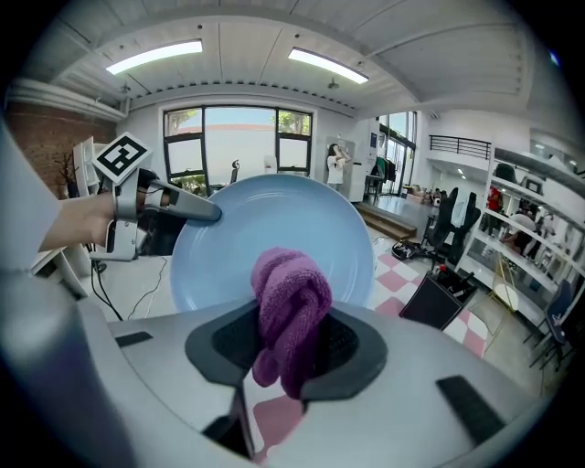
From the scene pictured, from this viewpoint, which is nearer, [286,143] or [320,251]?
[320,251]

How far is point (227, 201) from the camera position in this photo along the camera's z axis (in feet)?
0.681

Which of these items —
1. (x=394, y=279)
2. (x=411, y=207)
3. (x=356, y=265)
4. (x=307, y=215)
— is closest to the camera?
(x=356, y=265)

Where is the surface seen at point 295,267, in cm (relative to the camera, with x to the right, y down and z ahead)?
(0.4, 2.2, 8.0)

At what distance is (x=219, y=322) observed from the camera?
2.39 inches

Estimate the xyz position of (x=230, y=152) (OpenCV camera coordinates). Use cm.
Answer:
(-133.2, -177.1, 275.5)

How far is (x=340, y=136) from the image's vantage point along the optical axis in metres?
2.839

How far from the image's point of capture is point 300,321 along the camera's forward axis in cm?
7.2

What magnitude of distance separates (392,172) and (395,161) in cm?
75.8

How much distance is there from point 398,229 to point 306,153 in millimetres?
2786

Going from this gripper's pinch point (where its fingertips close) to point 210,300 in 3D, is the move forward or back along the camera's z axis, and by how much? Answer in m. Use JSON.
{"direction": "forward", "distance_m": 0.049}

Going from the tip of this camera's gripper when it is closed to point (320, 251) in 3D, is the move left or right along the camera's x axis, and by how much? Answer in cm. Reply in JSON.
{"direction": "right", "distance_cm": 4.9}

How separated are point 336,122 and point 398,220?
9.137 ft

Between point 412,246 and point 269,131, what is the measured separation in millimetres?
3645

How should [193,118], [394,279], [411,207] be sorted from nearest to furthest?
[394,279] < [193,118] < [411,207]

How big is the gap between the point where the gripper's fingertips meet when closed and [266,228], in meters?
0.119

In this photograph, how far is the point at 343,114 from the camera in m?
2.863

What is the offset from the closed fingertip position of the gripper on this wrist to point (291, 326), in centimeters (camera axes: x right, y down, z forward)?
(0.8, 0.5, -3.3)

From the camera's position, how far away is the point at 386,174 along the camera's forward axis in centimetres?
361.0

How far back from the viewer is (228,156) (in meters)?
2.773

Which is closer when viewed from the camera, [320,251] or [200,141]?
[320,251]

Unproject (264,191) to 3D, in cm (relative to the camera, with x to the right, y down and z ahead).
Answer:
(-4.1, -6.4, 22.0)

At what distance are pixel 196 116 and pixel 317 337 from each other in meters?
3.939

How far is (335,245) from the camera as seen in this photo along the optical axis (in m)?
0.188

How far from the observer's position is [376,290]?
0.962 feet

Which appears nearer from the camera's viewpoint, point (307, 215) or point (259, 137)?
point (307, 215)

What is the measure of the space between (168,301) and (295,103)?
12.698 feet
